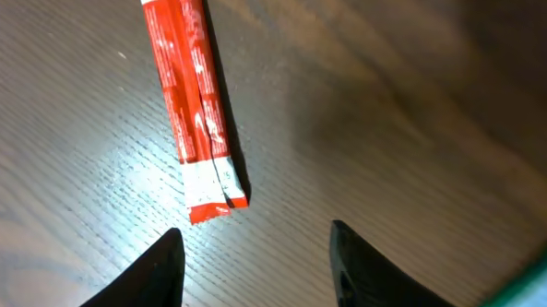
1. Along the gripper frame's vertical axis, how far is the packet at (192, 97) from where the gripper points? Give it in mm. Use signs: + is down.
-28
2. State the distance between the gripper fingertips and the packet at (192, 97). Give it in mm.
86
